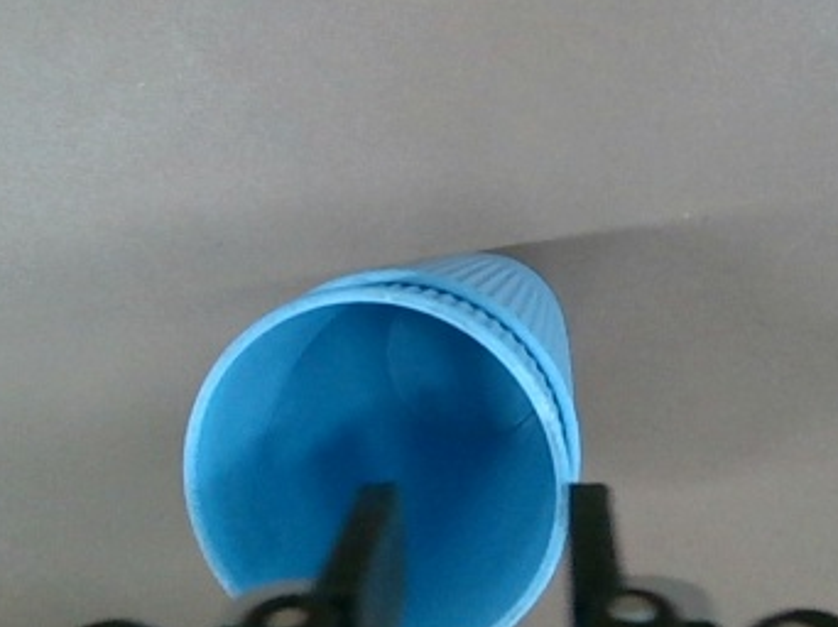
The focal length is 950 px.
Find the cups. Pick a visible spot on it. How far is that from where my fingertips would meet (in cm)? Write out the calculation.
Where the fingertips would meet: at (480, 535), depth ≈ 16.4 cm
Cups: at (378, 456), depth ≈ 26.7 cm
Ahead = object depth − fingertip depth = 26.7 − 16.4 = 10.3 cm
Right of the fingertips ≈ -3.5 cm
Down from the fingertips ≈ 1.5 cm
Straight-line distance = √(ahead² + right² + down²) = √(10.3² + (-3.5)² + 1.5²) = 11.0 cm
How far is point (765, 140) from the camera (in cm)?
29.7
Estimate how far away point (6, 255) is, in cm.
33.1
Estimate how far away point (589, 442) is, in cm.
31.5
